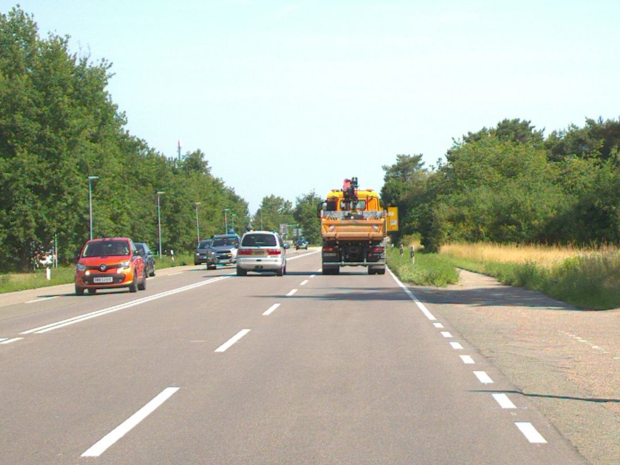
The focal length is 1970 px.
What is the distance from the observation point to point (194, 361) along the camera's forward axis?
2308 centimetres

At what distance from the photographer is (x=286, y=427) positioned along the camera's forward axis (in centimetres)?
1542

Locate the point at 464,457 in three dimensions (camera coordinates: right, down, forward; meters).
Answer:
(1.05, 1.51, 13.24)

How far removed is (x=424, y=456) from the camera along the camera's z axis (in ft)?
43.7

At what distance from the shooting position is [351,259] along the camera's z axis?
75743 millimetres

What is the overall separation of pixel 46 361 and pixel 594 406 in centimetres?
768

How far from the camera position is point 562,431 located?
14.8 m

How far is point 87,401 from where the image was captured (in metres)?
17.8

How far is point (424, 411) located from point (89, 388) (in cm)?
409

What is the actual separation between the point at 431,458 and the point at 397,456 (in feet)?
1.13

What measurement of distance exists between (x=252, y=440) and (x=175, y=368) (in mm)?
7496

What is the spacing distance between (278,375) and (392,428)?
5766mm

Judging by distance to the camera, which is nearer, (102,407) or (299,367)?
(102,407)

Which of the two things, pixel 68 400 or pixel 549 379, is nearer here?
pixel 68 400

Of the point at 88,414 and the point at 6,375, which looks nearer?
the point at 88,414

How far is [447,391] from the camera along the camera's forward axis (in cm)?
1859

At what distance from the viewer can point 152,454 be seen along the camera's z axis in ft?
44.7

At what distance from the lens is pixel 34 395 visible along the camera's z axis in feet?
60.3

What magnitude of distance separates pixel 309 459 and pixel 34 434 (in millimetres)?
2643

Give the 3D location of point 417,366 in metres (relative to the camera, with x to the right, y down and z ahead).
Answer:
(1.20, 1.50, 22.07)

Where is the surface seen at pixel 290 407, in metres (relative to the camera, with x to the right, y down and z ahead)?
(-0.17, 1.52, 17.12)

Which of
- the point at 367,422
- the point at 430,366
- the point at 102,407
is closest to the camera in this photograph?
the point at 367,422

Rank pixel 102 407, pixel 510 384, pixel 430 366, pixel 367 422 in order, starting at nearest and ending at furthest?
pixel 367 422
pixel 102 407
pixel 510 384
pixel 430 366
